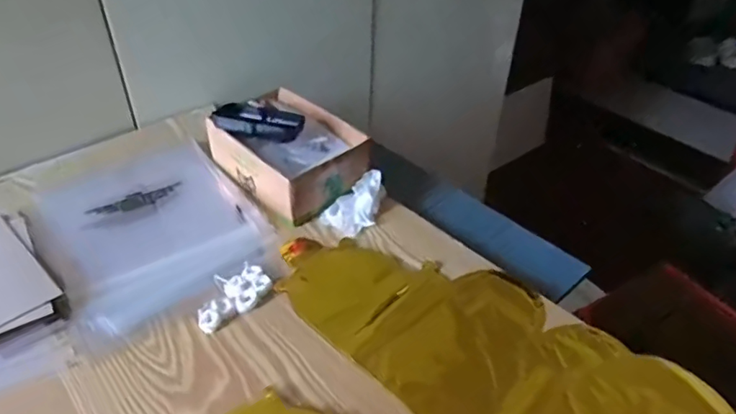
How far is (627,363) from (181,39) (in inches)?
29.56

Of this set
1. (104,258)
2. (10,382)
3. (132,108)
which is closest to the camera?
(10,382)

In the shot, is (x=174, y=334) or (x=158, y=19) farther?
(x=158, y=19)

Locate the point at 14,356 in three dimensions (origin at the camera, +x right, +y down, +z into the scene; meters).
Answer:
(-0.318, 0.134, 0.482)

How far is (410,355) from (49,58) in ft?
1.942

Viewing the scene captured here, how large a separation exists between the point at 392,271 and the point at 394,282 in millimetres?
14

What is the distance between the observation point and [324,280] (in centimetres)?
56.6

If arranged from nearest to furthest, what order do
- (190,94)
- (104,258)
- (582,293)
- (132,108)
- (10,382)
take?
(10,382), (104,258), (132,108), (190,94), (582,293)

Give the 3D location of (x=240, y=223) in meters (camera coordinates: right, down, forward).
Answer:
(-0.150, 0.019, 0.632)

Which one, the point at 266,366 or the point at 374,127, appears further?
the point at 374,127

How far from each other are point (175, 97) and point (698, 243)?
1.903m

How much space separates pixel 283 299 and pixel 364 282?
8.6cm

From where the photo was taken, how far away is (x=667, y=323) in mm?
891

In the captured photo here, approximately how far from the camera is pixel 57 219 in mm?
621

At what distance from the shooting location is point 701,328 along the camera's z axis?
0.868 metres

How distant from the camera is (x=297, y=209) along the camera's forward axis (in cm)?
62.4

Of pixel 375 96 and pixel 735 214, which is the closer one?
pixel 375 96

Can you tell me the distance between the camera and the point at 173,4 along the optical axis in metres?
0.816

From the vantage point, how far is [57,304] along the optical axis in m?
0.513

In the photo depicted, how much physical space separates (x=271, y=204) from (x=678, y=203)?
186.3 centimetres

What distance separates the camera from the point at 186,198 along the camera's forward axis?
2.186ft

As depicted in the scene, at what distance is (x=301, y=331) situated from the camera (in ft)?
1.699

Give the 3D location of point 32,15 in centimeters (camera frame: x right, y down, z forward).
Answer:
(-41.6, -23.7, 66.3)
